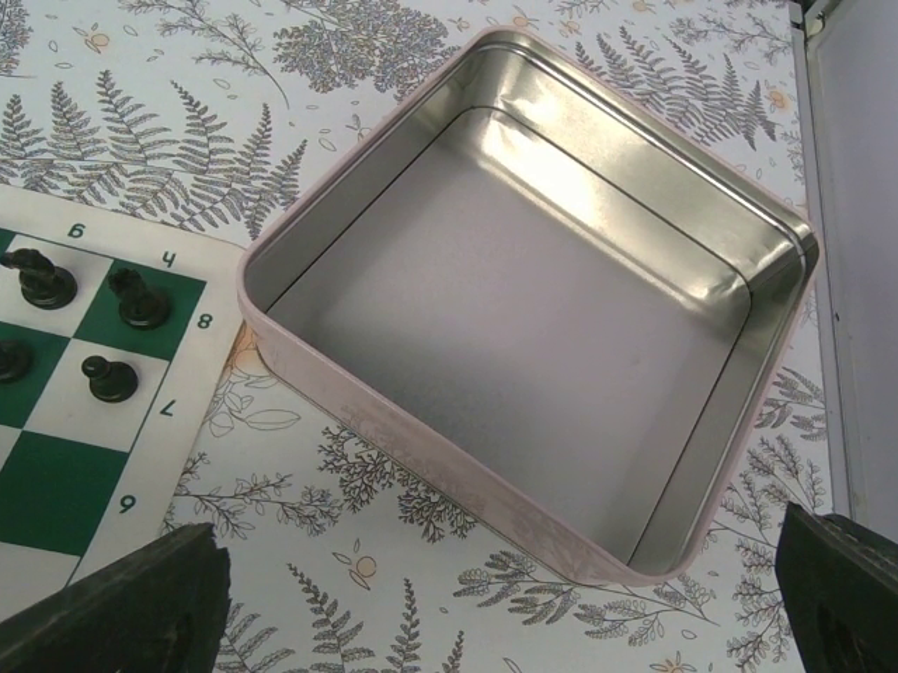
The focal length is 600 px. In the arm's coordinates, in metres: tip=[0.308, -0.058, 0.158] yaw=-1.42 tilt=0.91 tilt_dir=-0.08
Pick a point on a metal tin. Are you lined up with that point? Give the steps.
Metal tin: at (524, 288)
Where the gripper would land, going straight down: (412, 593)
Gap right in the picture ≈ 0.044 m
Gap up in the picture ≈ 0.135 m
Picture right, in the arm's axes = (cos(yaw), sin(yaw)) = (cos(-1.42), sin(-1.42)) = (0.150, -0.989)
Picture up, in the arm's axes = (-sin(yaw), cos(yaw)) = (0.989, 0.150)
Move = gap right × picture right + gap up × picture up = 0.044 × (0.150, -0.989) + 0.135 × (0.989, 0.150) = (0.140, -0.023) m
Target = tip + move = (0.308, -0.058) + (0.140, -0.023) = (0.448, -0.081) m
Distance to move = √(0.140² + (-0.023)²) = 0.142 m
Lined up (within 0.02 m)? 0.142 ≥ 0.02, so no
